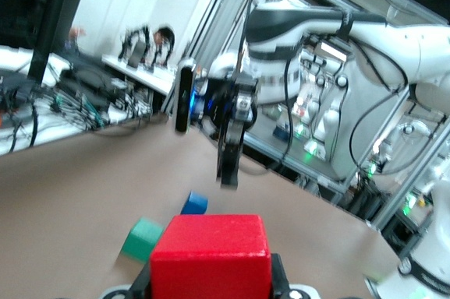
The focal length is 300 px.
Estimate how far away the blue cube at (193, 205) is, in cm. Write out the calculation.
Real span ≈ 5.1 cm
Opposite edges: (185, 202), (205, 211)
Span in the image = √((205 − 185)² + (211 − 202)²) = 22 px
Depth = focal length × real span ÷ span in the image = 300 × 5.1 ÷ 22 = 69.5 cm
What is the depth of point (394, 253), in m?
1.269
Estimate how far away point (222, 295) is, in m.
0.122
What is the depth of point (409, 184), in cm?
143.6
